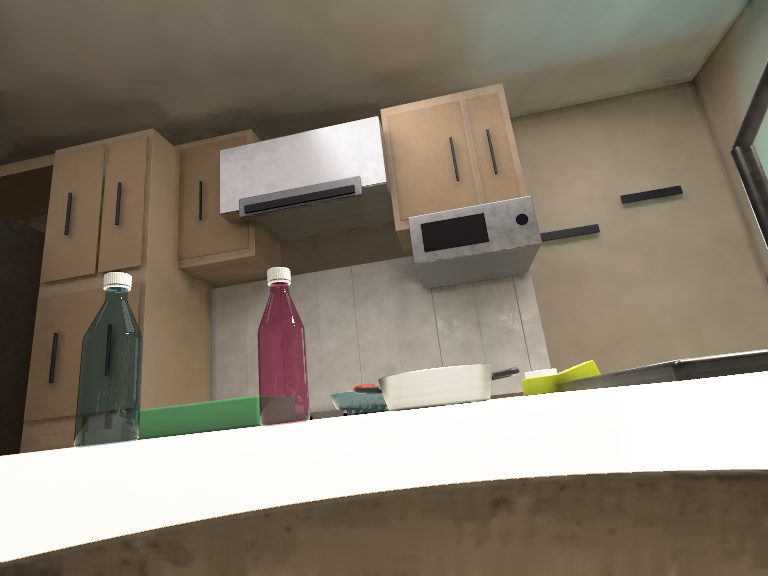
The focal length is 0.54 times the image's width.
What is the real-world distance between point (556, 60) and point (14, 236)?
387.1 centimetres

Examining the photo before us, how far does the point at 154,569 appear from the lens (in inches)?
9.69

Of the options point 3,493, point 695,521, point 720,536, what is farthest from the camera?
point 695,521

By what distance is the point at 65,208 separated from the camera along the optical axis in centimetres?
285.0

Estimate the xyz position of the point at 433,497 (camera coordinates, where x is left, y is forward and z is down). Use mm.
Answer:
(-41, 353, 173)

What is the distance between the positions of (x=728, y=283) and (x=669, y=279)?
0.38m

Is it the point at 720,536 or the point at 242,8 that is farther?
the point at 242,8

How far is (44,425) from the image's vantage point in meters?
2.49

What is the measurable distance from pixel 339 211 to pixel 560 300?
1.79 m

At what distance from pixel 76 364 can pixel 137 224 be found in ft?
3.00

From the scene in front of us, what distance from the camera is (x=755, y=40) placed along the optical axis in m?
2.81

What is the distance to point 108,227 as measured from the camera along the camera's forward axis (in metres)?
2.75

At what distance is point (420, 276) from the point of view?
270.9 cm

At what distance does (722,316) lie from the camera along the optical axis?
3.03 meters

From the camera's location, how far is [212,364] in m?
3.15

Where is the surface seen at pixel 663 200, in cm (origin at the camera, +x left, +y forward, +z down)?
(-216.7, 330.9, -67.8)

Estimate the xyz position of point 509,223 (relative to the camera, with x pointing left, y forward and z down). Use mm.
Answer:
(-713, 2424, -366)

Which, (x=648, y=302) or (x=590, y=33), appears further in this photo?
(x=648, y=302)

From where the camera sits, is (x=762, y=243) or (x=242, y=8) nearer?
(x=242, y=8)

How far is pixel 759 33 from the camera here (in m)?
2.77

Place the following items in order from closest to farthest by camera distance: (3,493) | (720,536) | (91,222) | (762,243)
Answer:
(3,493)
(720,536)
(91,222)
(762,243)

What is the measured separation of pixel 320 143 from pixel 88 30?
57.50 inches

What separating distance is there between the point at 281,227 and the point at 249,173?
43.5cm
